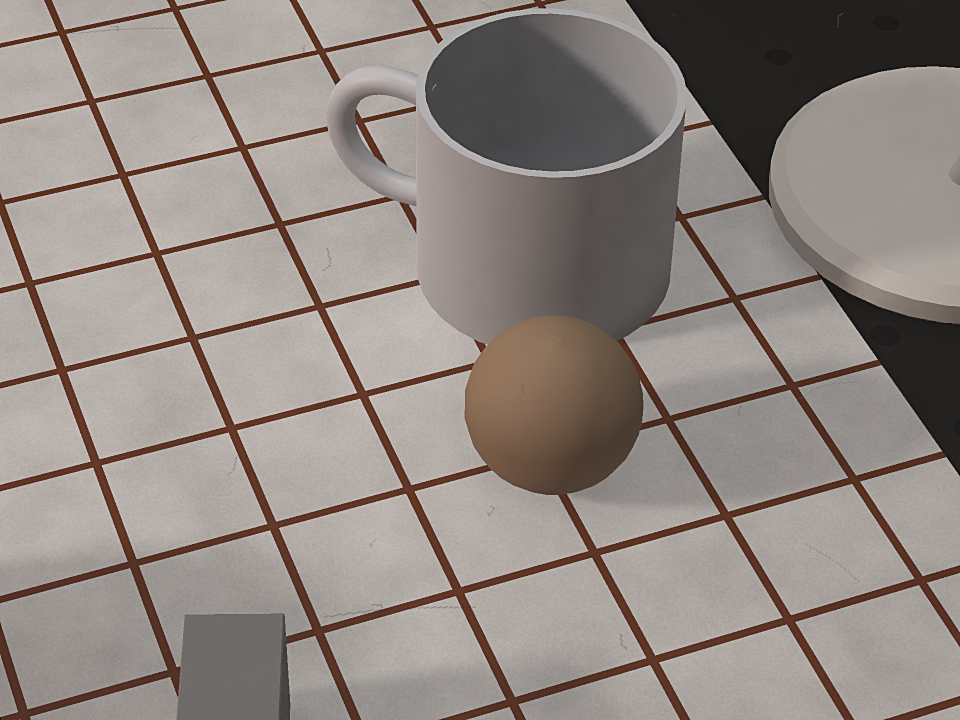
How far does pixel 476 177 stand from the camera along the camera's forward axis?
0.798 meters

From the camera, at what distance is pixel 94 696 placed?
2.420ft

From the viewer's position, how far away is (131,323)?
0.852m

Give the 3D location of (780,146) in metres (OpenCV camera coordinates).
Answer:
(0.109, -0.077, 0.901)

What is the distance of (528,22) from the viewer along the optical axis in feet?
2.795

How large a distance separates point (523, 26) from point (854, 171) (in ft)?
0.434

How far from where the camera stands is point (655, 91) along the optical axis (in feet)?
2.778

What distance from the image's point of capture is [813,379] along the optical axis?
837 mm

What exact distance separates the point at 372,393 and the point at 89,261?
120mm

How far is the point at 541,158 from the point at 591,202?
10.0cm

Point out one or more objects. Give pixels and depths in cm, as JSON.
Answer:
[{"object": "ball", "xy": [553, 405], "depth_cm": 75.8}]

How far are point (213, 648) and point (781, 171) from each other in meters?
0.304

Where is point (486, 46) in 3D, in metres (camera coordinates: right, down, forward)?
(0.002, -0.108, 0.853)

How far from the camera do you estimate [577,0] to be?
98.8cm

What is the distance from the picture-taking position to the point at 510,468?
771 millimetres

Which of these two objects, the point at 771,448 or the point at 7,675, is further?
the point at 771,448

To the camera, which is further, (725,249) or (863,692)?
(725,249)
